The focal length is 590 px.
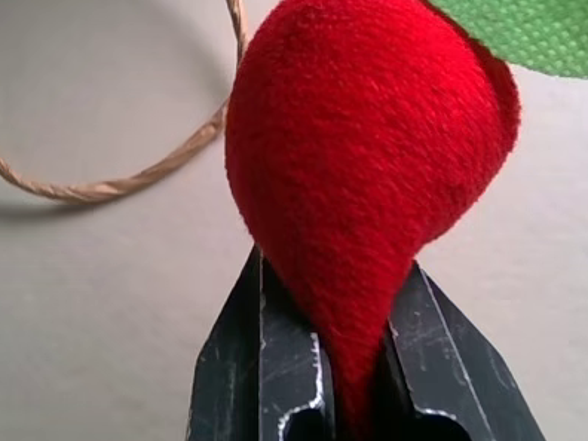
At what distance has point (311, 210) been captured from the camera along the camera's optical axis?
0.067m

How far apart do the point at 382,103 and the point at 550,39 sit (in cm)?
3.1

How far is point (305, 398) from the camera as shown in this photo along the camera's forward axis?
5.9 cm

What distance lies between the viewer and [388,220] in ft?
0.223

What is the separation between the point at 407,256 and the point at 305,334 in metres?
0.016

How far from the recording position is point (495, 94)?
0.078 m

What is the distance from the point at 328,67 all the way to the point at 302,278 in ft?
0.083

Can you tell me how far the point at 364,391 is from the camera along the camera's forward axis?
0.222 feet

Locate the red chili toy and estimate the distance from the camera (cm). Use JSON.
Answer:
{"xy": [366, 143], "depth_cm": 6.7}

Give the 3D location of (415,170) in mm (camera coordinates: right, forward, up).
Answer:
(14, 69, 6)

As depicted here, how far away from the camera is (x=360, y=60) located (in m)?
0.070

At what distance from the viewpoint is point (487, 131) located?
0.077 metres

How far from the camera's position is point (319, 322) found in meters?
0.067

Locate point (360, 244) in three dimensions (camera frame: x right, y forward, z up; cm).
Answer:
(0.7, 6.7, -0.3)
